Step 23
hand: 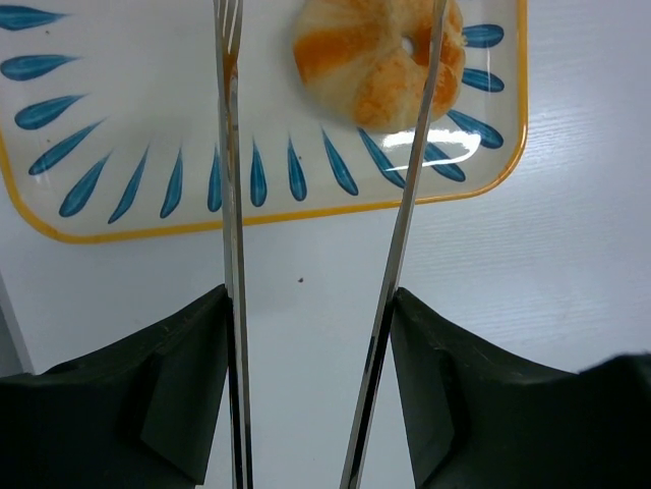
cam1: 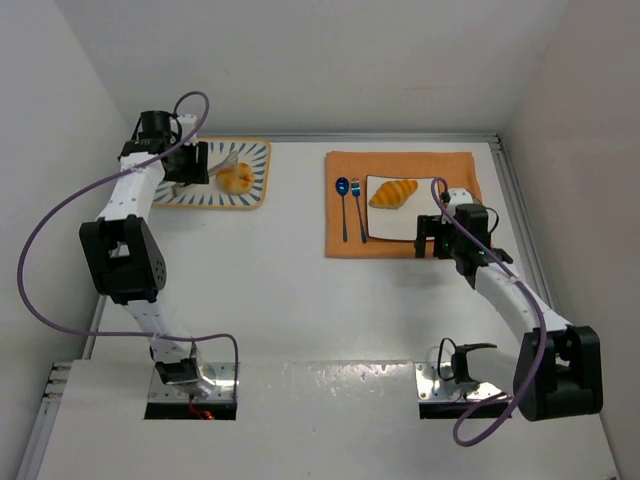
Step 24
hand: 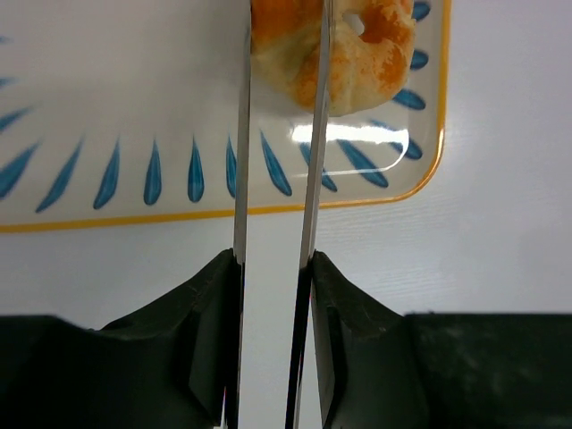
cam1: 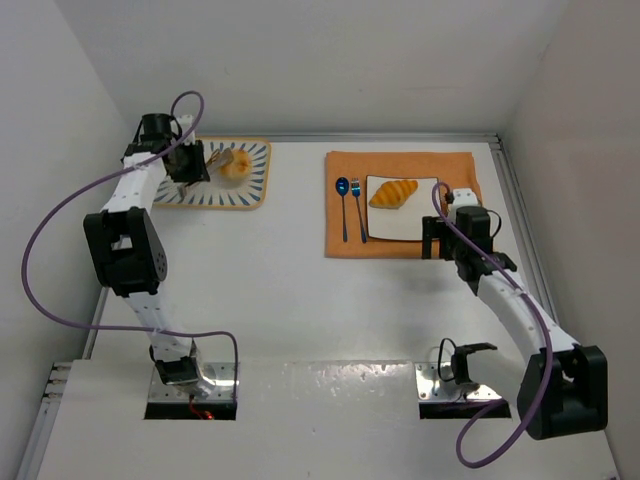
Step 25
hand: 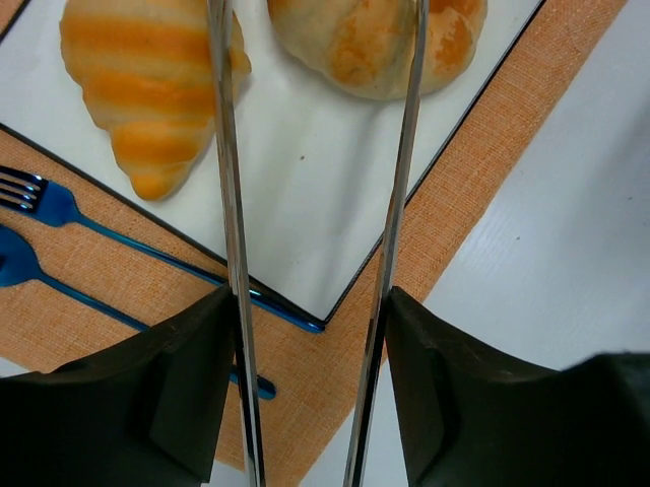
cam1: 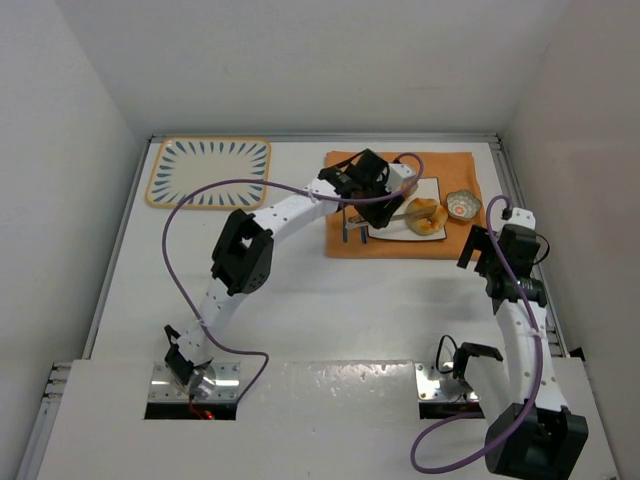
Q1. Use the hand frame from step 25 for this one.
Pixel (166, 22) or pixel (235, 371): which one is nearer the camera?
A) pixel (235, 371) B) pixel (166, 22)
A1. B

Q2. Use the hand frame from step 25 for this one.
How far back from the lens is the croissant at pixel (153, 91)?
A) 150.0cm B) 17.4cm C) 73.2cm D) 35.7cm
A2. B

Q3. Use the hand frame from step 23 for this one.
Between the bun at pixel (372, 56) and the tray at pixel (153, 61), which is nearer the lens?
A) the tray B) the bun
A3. B

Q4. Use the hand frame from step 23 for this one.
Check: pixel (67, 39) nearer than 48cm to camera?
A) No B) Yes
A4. B

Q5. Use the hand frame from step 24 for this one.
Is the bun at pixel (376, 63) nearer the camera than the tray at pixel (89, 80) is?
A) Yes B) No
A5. A

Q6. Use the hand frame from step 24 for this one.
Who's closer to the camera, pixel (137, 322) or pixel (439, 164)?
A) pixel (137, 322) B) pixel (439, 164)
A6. A

